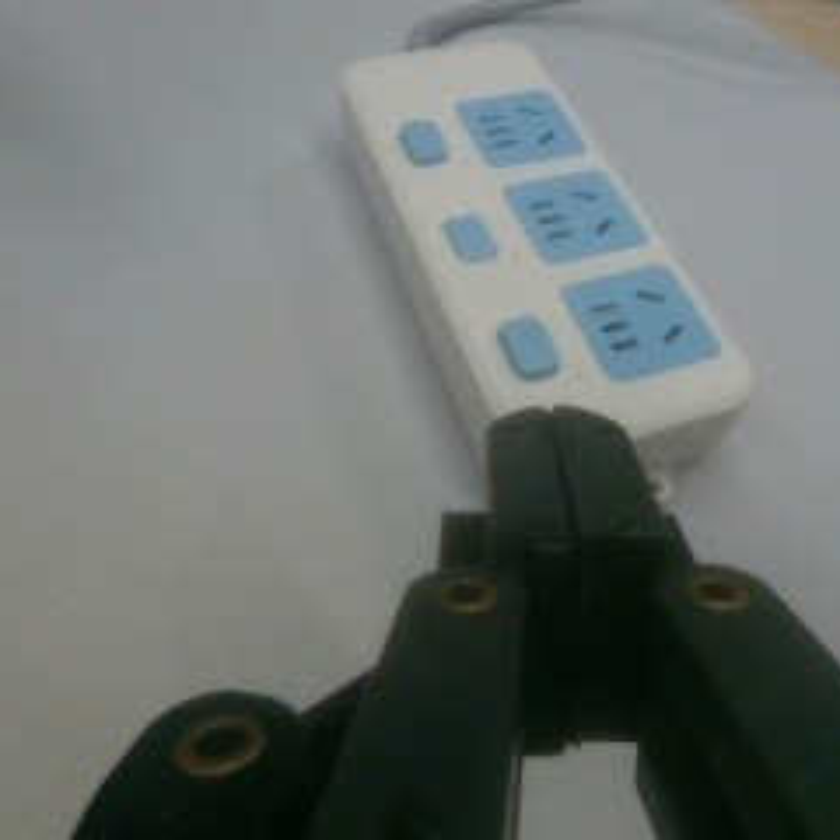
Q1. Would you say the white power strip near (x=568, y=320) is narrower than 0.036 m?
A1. no

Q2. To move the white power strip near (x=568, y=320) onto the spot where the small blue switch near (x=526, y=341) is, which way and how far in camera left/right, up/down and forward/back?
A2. left by 0.012 m / down by 0.006 m / back by 0.007 m

